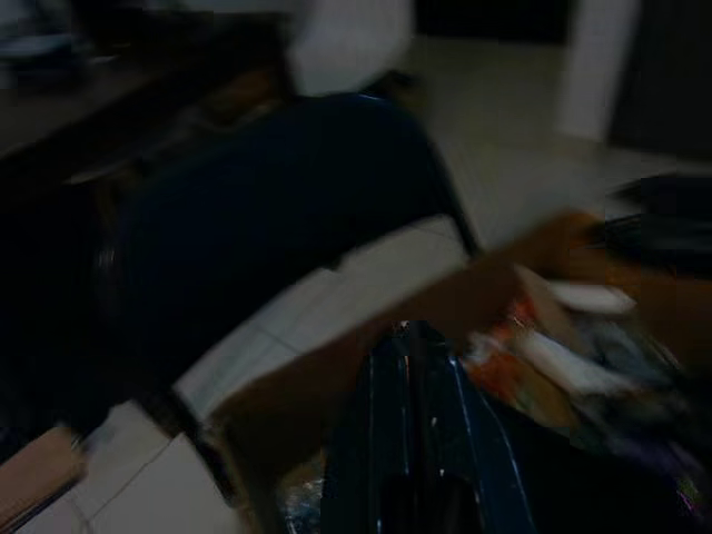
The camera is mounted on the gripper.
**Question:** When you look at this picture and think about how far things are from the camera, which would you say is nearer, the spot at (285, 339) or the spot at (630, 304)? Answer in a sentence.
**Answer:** That would be the spot at (630, 304).

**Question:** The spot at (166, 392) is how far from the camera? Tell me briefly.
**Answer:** Approximately 0.454 metres.

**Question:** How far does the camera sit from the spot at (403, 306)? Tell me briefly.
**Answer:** Roughly 0.476 metres from the viewpoint.

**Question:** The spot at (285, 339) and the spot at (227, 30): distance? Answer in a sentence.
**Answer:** It's about 0.673 metres.

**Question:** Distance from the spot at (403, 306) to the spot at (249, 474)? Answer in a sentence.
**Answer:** That's roughly 0.215 metres.

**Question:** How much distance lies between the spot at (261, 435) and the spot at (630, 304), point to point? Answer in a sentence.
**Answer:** My estimate is 0.413 metres.

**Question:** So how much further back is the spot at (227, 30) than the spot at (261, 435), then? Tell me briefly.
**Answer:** 0.380 metres more distance.

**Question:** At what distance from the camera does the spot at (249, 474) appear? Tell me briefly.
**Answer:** 0.407 metres from the camera.

